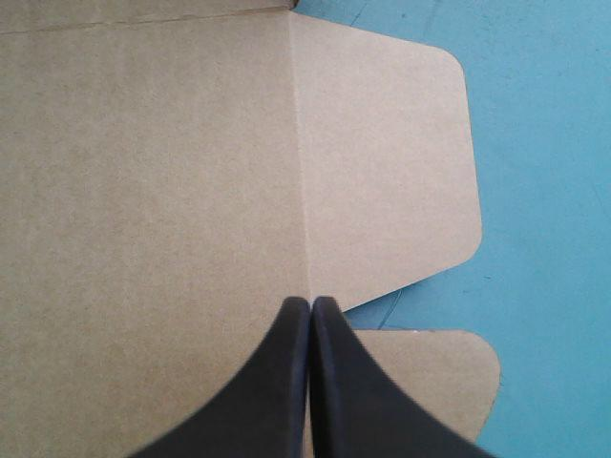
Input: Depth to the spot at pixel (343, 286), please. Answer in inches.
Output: 11.3 in
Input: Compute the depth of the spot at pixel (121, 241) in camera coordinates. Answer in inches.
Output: 10.8 in
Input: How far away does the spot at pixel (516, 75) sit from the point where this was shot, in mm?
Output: 361 mm
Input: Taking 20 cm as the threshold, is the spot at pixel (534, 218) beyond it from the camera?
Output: Yes
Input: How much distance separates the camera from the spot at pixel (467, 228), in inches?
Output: 12.3 in
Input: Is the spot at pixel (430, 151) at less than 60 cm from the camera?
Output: Yes
